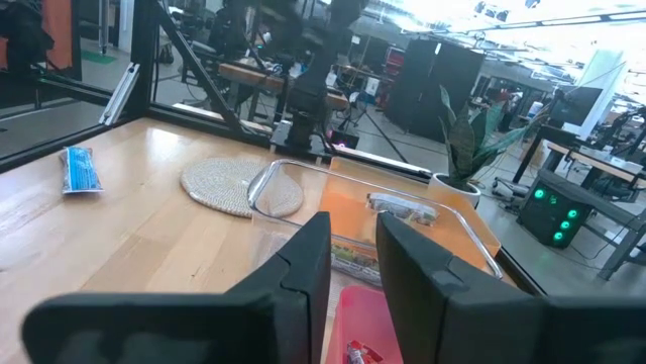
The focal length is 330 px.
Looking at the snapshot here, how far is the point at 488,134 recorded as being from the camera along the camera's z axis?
57.2 centimetres

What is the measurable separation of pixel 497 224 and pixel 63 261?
3.238 m

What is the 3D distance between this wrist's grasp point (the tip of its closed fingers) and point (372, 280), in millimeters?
284

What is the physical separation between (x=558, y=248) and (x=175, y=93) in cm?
328.0

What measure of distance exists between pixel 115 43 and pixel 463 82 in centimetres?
493.3

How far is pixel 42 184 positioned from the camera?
380 millimetres

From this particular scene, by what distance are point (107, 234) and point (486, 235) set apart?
465 millimetres

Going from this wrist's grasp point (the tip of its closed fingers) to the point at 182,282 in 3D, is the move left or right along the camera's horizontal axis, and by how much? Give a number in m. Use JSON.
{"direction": "left", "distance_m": 0.142}

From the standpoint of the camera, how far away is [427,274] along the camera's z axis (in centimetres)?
6.8

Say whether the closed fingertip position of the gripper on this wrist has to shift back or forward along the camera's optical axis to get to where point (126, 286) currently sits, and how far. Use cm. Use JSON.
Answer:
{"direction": "forward", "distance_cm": 17.0}

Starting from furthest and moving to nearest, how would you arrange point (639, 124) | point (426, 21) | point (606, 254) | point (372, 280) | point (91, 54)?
1. point (426, 21)
2. point (91, 54)
3. point (639, 124)
4. point (606, 254)
5. point (372, 280)

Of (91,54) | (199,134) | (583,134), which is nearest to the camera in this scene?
(199,134)

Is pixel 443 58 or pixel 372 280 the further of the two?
pixel 443 58

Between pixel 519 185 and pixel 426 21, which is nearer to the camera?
pixel 519 185

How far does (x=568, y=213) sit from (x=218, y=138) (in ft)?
10.077

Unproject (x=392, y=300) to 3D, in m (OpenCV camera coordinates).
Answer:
(0.020, 0.034, 0.091)

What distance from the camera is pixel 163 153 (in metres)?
0.552

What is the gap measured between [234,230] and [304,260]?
1.149ft

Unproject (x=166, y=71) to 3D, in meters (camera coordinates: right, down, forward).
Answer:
(-0.363, -0.253, 0.747)

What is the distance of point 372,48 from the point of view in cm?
470.1

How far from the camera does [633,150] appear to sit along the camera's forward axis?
289.3cm

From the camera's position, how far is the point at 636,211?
2.580 m

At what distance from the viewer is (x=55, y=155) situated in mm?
449

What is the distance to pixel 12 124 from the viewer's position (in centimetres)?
49.3

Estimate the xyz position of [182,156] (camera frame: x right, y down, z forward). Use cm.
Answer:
(-24.5, -4.3, 56.6)

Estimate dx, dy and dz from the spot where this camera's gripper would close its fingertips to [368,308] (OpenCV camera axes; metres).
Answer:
(0.027, 0.084, 0.150)

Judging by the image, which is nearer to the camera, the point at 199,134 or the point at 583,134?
the point at 199,134
